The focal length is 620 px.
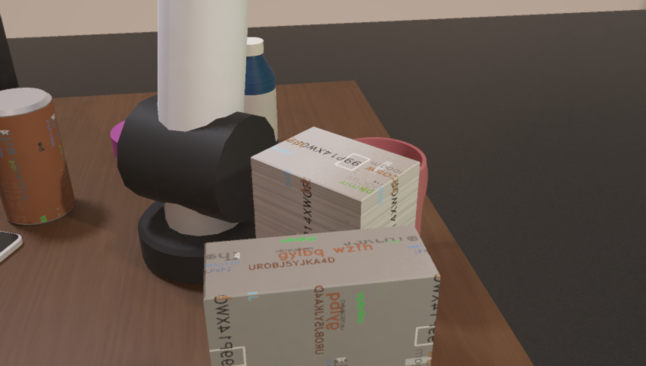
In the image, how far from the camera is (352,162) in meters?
0.388

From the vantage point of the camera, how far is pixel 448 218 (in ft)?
7.709

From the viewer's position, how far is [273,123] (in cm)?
72.5

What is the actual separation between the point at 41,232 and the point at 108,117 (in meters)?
0.286

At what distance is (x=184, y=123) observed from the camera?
0.485 metres

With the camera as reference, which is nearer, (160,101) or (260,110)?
(160,101)

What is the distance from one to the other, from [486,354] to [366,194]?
0.182 metres

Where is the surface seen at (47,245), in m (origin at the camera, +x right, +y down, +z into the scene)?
(-0.258, 0.059, 0.576)

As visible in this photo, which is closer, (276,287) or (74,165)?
(276,287)

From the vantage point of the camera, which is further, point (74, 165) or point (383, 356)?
point (74, 165)

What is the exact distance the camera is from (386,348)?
25.9cm

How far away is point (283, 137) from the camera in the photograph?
0.787 meters

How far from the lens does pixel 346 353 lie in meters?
0.256

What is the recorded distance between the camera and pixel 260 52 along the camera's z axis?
68.9 cm

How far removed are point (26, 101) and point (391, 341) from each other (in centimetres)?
45.5

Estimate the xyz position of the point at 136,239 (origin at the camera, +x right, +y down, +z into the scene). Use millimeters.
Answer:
(-177, 53, 585)

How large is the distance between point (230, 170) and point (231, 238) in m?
0.069
